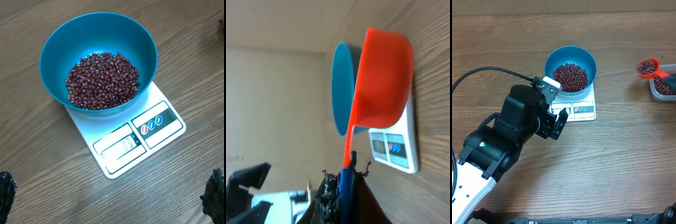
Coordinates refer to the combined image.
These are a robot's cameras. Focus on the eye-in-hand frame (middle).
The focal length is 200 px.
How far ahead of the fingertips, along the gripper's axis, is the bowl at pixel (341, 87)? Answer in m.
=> That'd be 0.350 meters.
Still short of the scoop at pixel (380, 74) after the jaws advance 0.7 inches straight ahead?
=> Yes.
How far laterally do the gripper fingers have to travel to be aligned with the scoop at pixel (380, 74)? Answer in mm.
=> Estimate: 16 millimeters right.
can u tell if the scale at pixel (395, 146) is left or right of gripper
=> Right, I think.
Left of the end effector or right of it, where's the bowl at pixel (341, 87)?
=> left
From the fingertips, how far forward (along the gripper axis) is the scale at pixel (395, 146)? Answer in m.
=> Around 0.217 meters forward.
